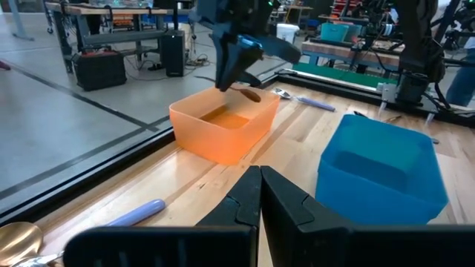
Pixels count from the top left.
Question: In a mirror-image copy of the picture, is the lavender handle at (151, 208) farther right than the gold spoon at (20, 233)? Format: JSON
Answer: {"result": "no"}

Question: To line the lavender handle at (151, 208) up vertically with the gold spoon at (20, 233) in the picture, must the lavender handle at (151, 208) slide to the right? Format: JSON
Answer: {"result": "no"}

